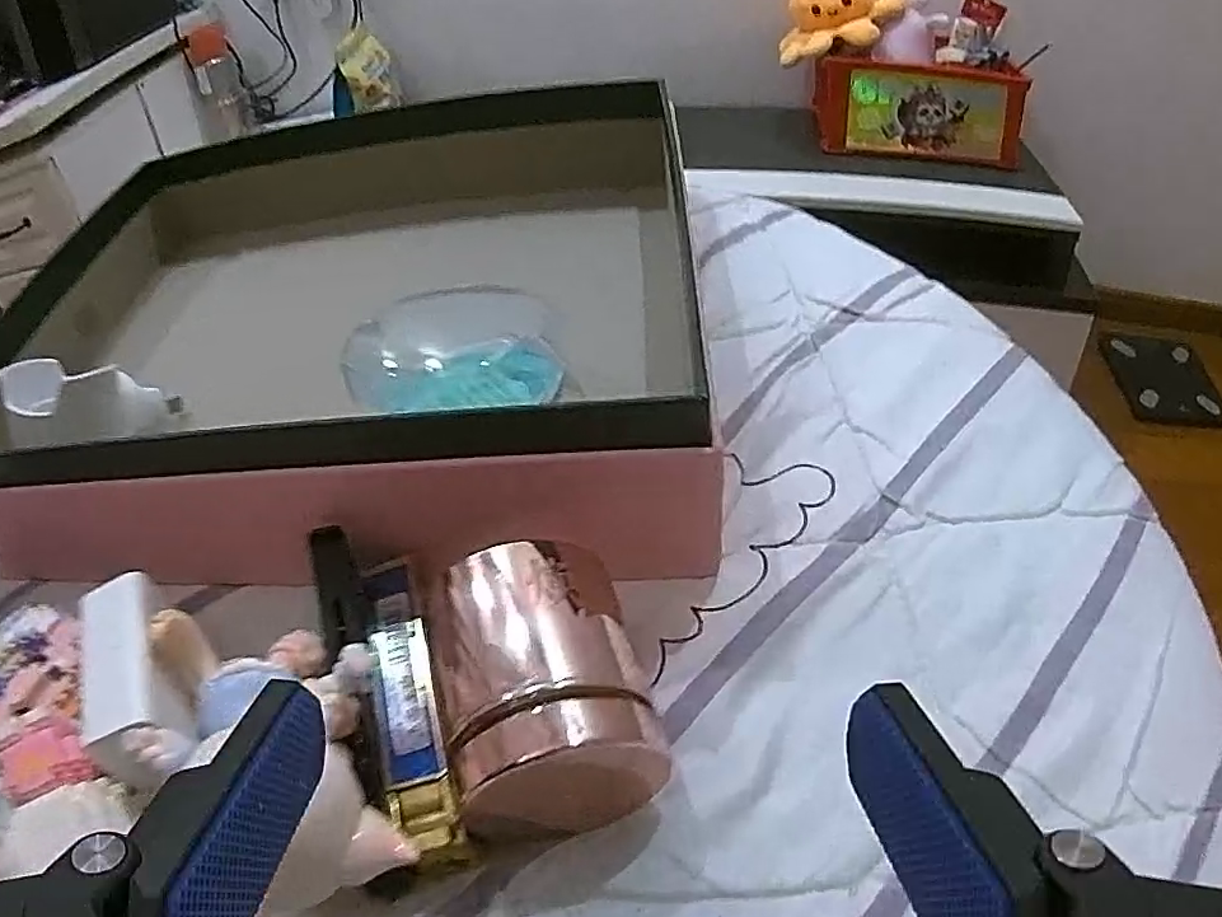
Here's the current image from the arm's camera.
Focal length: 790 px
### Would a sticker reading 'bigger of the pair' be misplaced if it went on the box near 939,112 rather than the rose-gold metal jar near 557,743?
No.

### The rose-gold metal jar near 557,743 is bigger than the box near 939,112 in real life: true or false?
False.

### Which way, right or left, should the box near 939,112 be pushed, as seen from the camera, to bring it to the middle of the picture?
Left.

